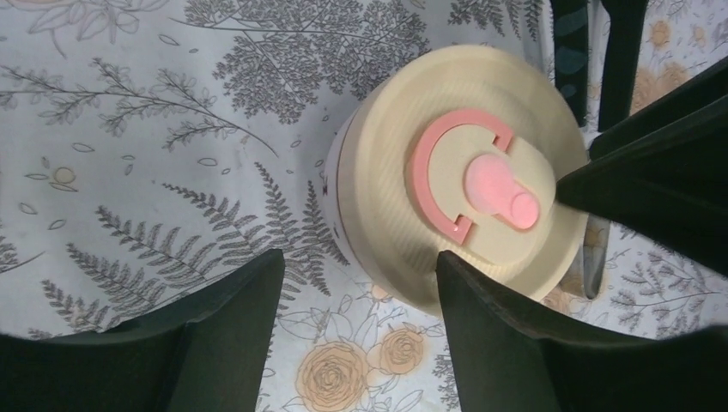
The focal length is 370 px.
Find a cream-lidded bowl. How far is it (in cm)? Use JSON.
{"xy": [458, 143], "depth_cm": 14.9}
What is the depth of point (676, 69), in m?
0.28
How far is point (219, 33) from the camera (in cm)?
17.9
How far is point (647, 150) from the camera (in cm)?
13.0
